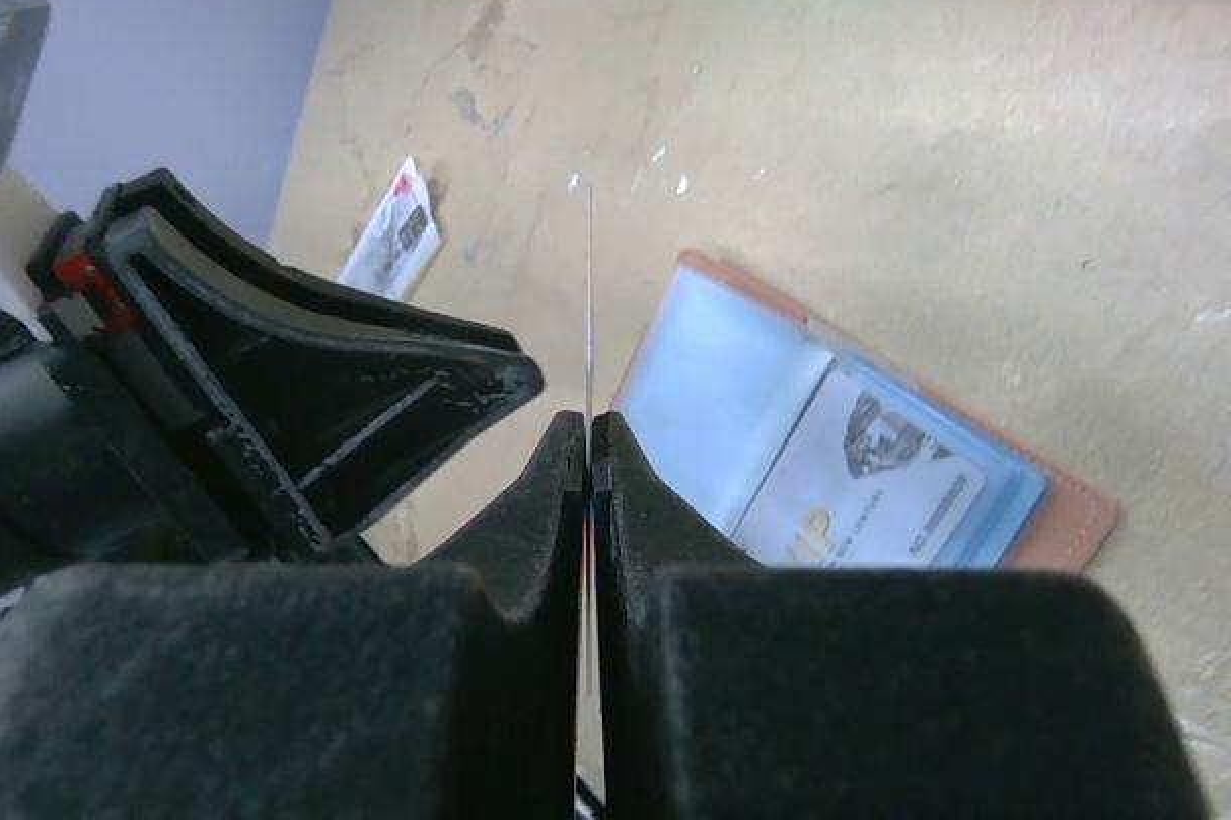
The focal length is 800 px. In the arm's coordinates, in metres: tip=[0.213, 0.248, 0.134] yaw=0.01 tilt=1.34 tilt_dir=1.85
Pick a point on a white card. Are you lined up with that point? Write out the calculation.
White card: pixel (862, 490)
Where the gripper would land if it went straight down: (891, 484)
Gap right in the image ≈ -0.009 m
Gap up in the image ≈ 0.000 m
Image right, in the arm's axes = (cos(yaw), sin(yaw)) = (cos(0.01), sin(0.01)) = (1.000, 0.010)
Image up, in the arm's axes = (-sin(yaw), cos(yaw)) = (-0.010, 1.000)
Move = gap right · image right + gap up · image up = -0.009 · (1.000, 0.010) + 0.000 · (-0.010, 1.000) = (-0.009, 0.000) m
New position = tip + move = (0.213, 0.248) + (-0.009, 0.000) = (0.204, 0.248) m
Distance to move = √((-0.009)² + 0.000²) = 0.009 m
Lined up (within 0.02 m)? 0.009 < 0.02, so yes
